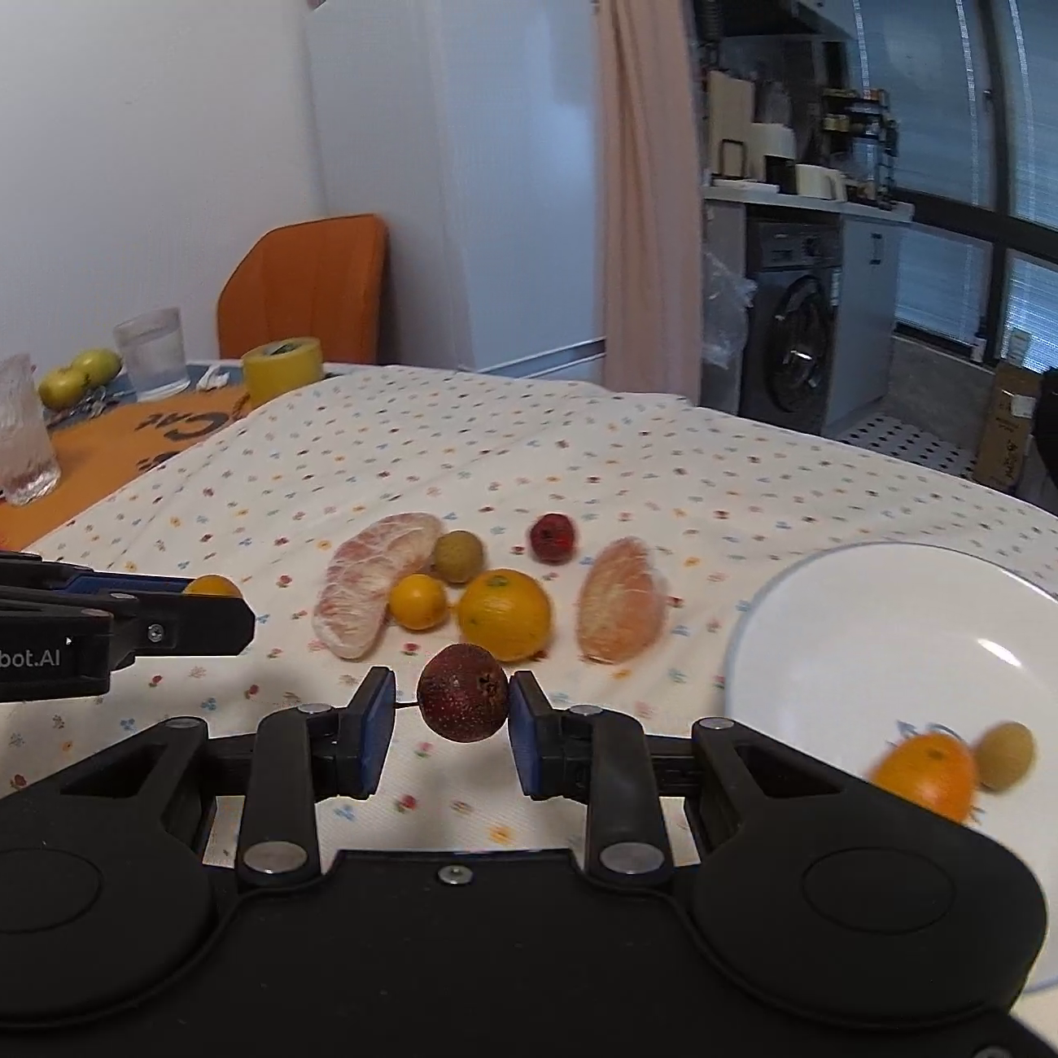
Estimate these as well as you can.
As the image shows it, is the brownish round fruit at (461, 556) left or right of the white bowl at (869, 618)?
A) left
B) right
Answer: A
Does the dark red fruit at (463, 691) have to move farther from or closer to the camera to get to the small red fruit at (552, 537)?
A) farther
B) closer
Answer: A
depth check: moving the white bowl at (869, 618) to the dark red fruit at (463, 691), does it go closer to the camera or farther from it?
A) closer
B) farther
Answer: A
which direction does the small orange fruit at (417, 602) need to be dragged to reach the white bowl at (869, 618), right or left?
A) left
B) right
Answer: B
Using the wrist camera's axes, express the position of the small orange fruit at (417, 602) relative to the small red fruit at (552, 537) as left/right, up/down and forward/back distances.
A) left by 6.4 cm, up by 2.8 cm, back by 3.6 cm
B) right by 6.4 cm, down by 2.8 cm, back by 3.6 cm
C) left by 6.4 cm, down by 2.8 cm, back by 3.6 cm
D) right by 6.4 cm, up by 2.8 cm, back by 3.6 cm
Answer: C
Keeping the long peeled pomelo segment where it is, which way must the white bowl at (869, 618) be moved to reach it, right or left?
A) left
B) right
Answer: A
